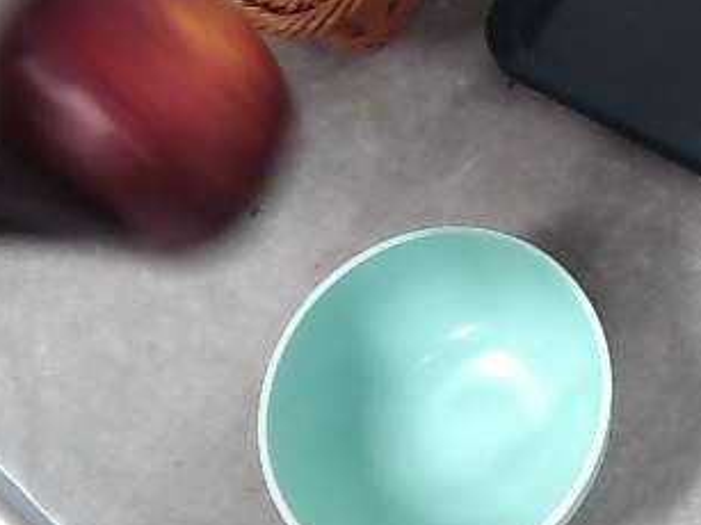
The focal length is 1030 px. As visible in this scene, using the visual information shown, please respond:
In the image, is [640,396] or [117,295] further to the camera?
[117,295]

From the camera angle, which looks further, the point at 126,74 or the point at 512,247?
the point at 512,247

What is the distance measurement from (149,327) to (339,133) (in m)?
0.117

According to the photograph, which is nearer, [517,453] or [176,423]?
[517,453]

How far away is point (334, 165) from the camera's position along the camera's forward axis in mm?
449

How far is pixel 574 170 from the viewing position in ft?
1.307

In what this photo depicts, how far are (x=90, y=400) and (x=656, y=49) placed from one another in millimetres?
275

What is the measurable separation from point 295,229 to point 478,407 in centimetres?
12.2

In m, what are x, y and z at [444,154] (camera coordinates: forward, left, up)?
(0.427, -0.039, 0.045)

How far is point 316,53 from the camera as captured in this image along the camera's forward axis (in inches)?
18.77

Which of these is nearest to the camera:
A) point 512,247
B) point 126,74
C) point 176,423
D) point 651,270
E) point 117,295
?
point 126,74

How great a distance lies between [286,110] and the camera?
0.590ft

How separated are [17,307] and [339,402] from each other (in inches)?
7.63

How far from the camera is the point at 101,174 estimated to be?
0.551 ft

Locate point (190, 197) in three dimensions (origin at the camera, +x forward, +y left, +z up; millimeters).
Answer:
(170, 25, 10)

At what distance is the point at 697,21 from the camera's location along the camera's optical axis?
0.398 meters

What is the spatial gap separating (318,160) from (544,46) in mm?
107

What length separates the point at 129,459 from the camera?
1.419 ft

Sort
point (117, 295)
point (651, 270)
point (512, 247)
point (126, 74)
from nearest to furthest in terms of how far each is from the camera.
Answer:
point (126, 74) → point (512, 247) → point (651, 270) → point (117, 295)

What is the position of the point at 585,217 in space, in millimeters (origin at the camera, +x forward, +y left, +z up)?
(389, -90, 17)

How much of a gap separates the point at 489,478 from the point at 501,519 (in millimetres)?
21

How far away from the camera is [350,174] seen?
0.443 metres

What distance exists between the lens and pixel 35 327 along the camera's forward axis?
0.482 meters
